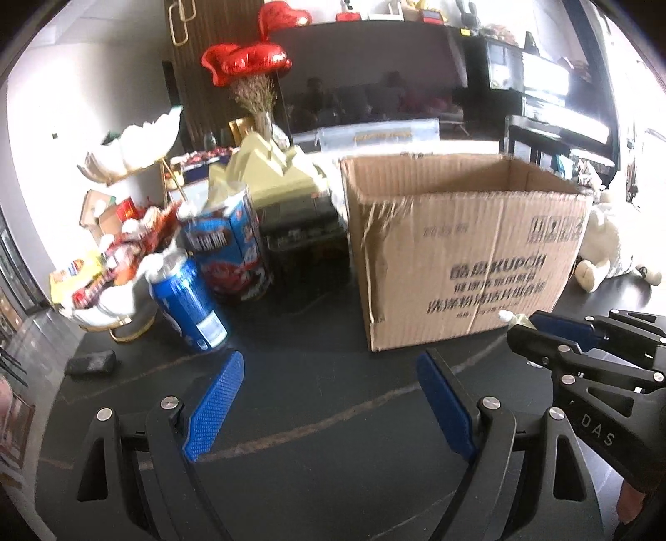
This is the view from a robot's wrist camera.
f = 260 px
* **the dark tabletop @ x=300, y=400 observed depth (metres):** 0.22
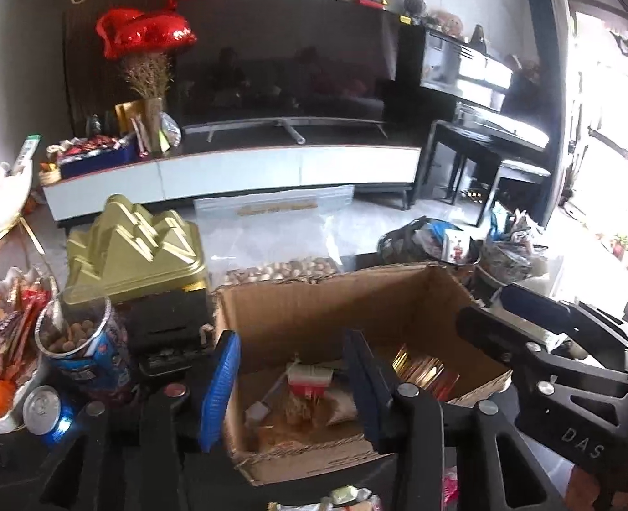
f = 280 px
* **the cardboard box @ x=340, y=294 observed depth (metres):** 0.27
